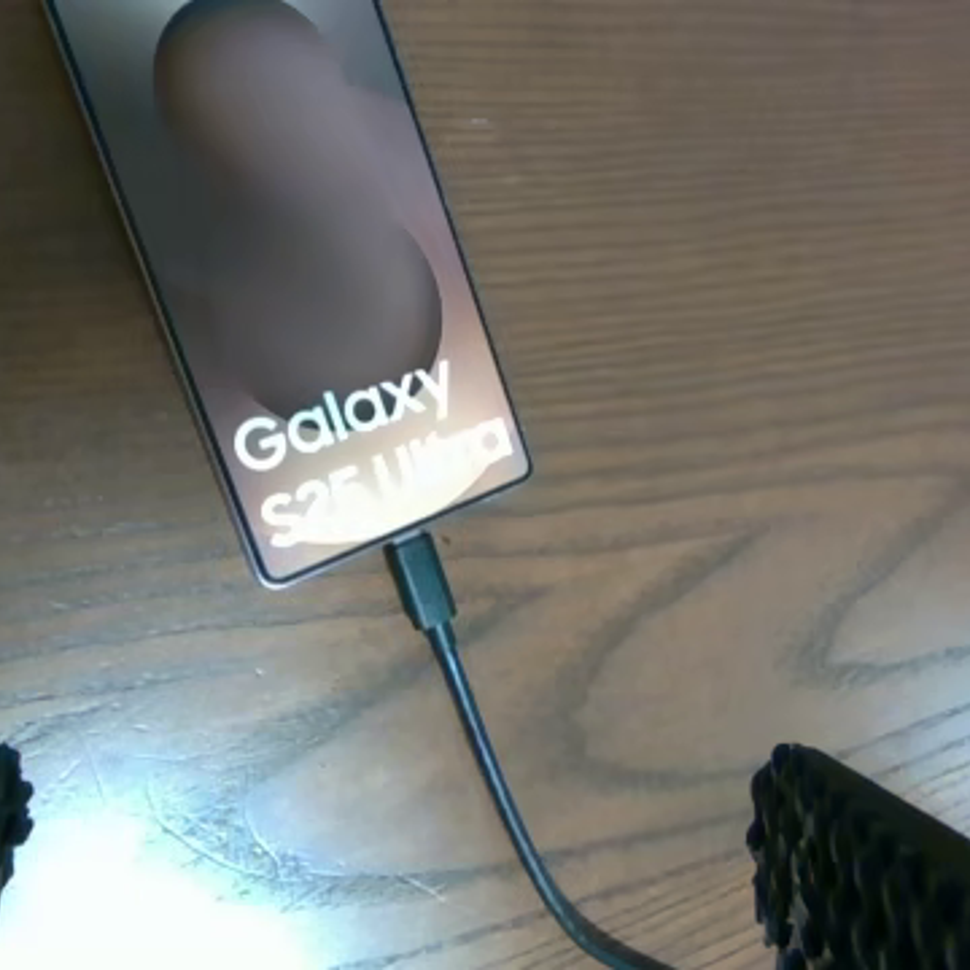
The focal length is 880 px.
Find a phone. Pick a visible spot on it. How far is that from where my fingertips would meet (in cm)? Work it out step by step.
Where the fingertips would meet: at (380, 796), depth ≈ 9.5 cm
Phone: at (241, 92), depth ≈ 20.2 cm
Forward = object depth − fingertip depth = 20.2 − 9.5 = 10.7 cm
Right of the fingertips ≈ -3.3 cm
Down from the fingertips ≈ -12.5 cm
Straight-line distance = √(forward² + right² + down²) = √(10.7² + (-3.3)² + (-12.5)²) = 16.8 cm
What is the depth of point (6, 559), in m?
0.19
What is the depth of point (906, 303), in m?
0.30
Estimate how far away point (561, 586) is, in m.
0.24
